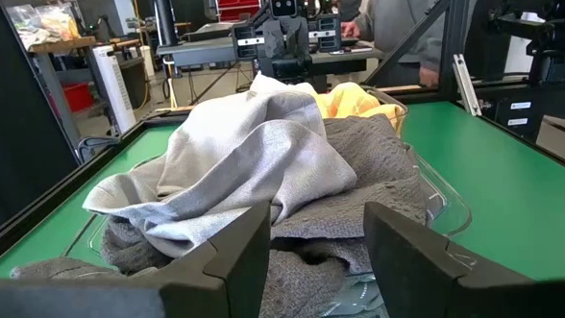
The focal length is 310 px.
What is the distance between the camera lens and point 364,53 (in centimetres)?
107.9

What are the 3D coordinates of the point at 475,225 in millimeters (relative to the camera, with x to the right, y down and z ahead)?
(208, 72, 328)

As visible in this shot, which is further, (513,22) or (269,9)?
(513,22)

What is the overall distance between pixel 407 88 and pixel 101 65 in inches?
113.70

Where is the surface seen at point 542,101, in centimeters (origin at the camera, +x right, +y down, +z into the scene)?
(61.9, -13.7, 71.8)

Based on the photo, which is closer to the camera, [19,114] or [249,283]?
[249,283]

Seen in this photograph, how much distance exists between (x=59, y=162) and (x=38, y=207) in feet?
4.725

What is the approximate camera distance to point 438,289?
6.1 centimetres

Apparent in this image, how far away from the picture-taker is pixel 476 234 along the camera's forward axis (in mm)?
316

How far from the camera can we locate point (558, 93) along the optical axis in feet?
2.346

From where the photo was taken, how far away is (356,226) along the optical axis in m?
0.167

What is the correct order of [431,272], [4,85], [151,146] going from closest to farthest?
[431,272] < [151,146] < [4,85]

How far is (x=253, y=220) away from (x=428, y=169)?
418 millimetres

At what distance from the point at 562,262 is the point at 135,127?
75.9cm

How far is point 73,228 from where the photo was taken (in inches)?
15.75

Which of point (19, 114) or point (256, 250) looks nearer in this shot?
point (256, 250)

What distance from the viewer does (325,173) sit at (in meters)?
0.190

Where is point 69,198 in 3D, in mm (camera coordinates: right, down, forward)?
(-320, 59, 472)

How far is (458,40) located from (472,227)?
0.509 meters

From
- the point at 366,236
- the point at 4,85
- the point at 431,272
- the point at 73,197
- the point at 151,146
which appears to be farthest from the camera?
the point at 4,85

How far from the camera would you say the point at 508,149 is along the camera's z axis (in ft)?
1.556

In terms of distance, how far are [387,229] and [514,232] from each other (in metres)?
0.316

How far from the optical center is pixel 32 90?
1495mm
